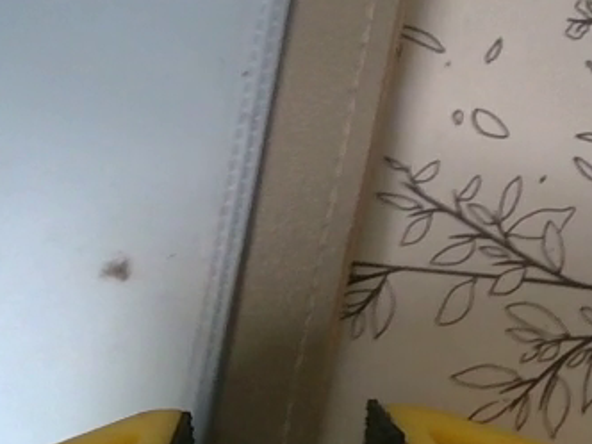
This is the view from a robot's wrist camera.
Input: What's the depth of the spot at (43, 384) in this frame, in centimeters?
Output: 10.2 centimeters
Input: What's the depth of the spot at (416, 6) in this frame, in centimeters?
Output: 9.4 centimeters
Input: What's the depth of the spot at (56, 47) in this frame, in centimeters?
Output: 9.9 centimeters
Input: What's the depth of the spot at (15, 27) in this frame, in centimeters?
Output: 10.1 centimeters
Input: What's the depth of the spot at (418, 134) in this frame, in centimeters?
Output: 9.4 centimeters
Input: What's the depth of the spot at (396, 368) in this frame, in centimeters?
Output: 9.5 centimeters
